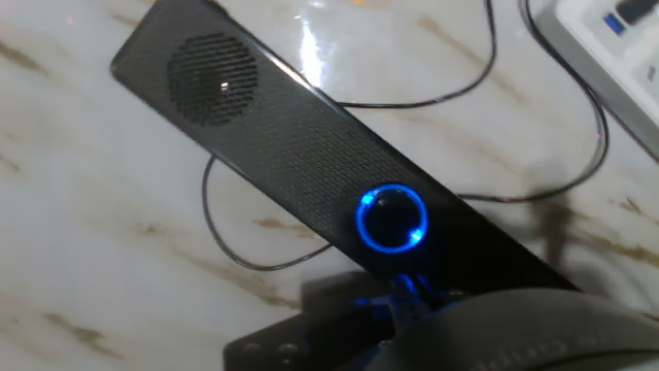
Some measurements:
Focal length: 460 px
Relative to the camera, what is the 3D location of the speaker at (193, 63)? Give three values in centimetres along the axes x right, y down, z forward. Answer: (-7.0, -6.1, 23.0)
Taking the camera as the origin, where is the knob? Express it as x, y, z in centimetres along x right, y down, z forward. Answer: (2.9, 1.4, 23.7)
